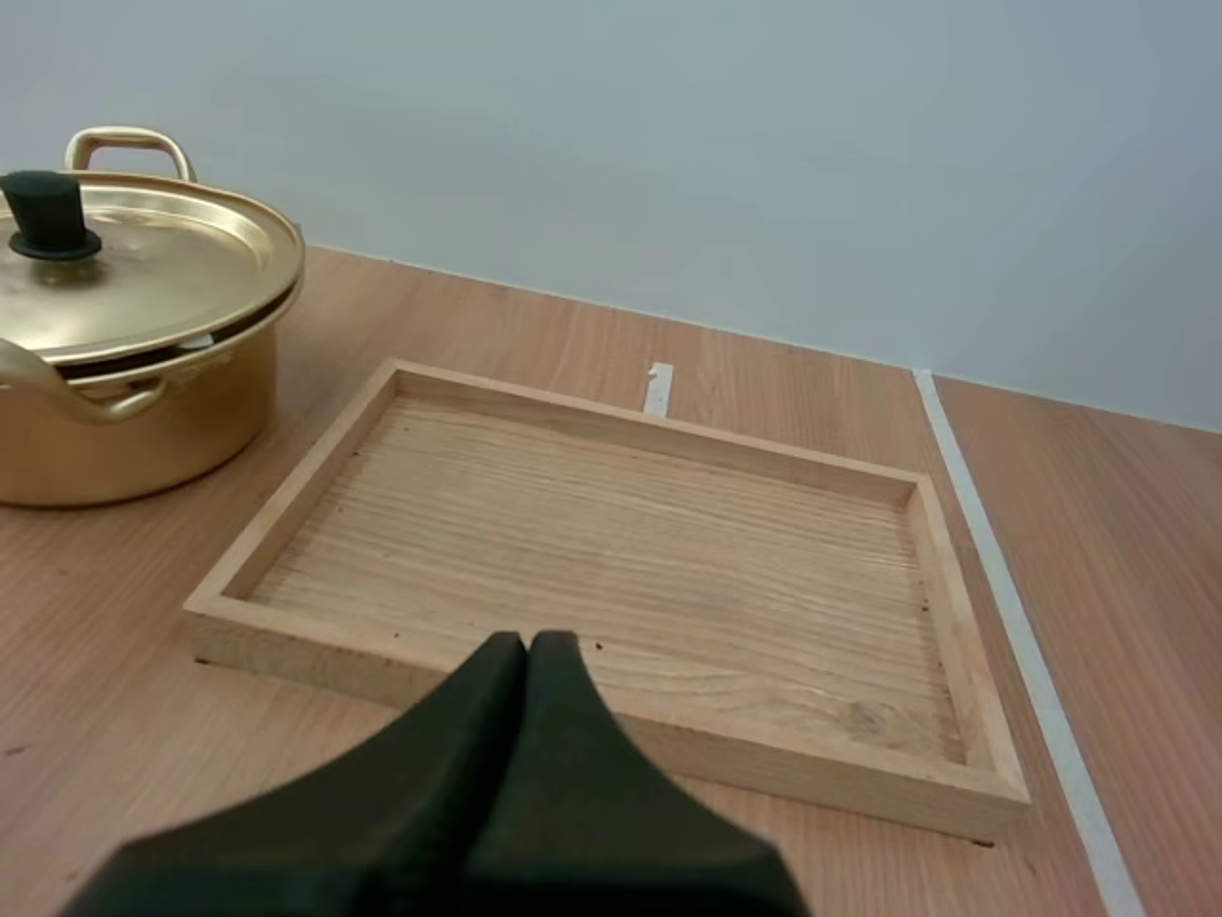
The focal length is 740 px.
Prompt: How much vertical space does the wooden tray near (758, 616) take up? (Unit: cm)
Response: Around 2.4 cm.

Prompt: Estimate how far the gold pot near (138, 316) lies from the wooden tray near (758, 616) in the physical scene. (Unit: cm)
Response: Around 24.7 cm.

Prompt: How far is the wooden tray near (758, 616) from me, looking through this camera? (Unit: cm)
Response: Around 27.8 cm.

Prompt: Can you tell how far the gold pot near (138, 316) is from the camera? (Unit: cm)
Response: Around 25.6 cm.

